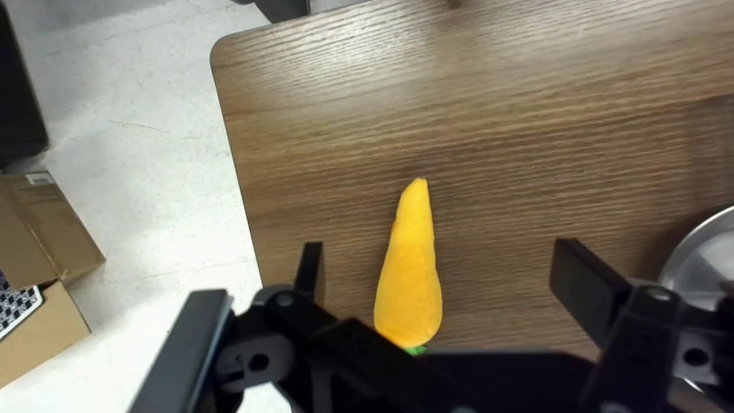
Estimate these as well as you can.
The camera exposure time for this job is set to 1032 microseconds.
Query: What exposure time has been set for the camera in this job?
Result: The camera exposure time is set to 1032 microseconds.
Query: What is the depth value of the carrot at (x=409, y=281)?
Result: 9.9 in
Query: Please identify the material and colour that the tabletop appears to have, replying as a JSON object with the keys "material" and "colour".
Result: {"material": "wood", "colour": "brown"}
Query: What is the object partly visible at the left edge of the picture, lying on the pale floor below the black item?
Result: It is an open brown cardboard box.
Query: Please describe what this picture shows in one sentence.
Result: A black two-fingered gripper is positioned above a brown wooden table holding a yellow-orange toy carrot and a round metallic vessel, with a cardboard box on the pale floor to the left.
